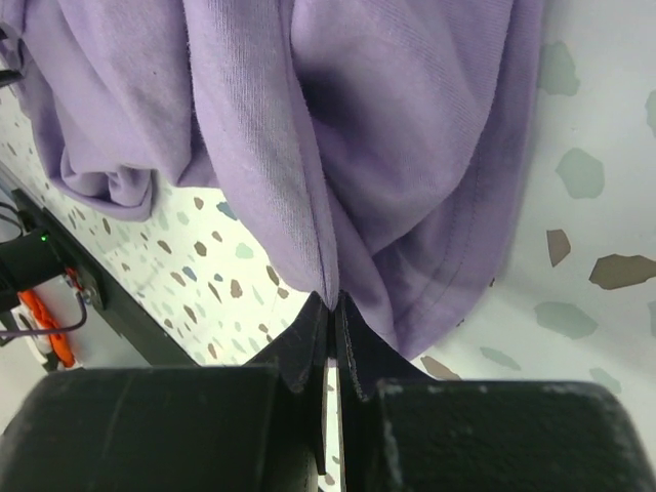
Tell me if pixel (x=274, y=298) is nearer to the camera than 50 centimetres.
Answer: Yes.
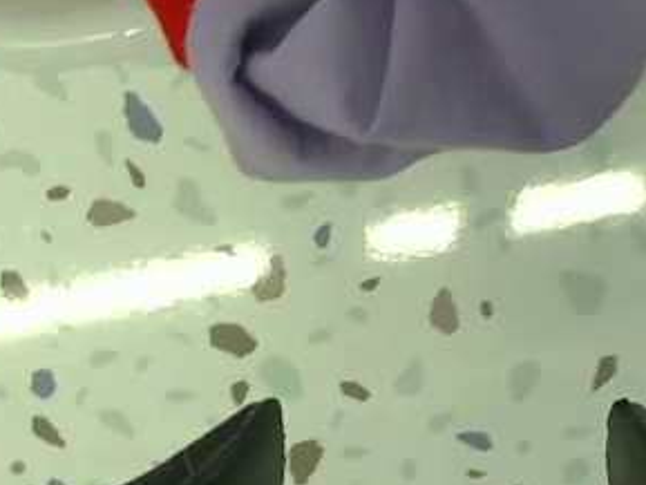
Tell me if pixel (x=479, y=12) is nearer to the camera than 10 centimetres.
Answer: No.
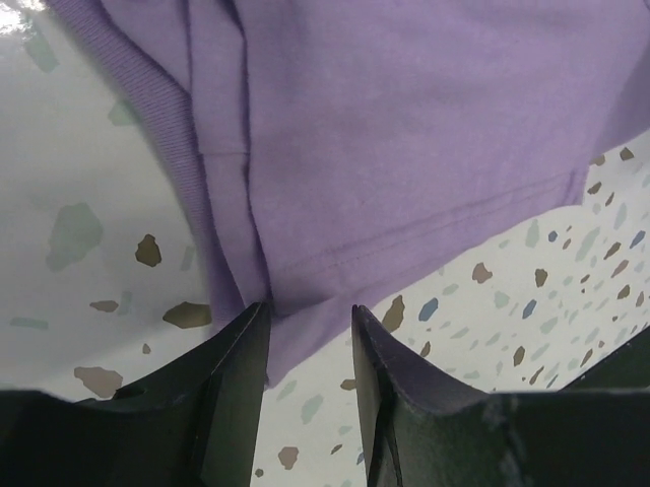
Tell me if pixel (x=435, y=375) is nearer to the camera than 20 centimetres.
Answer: Yes.
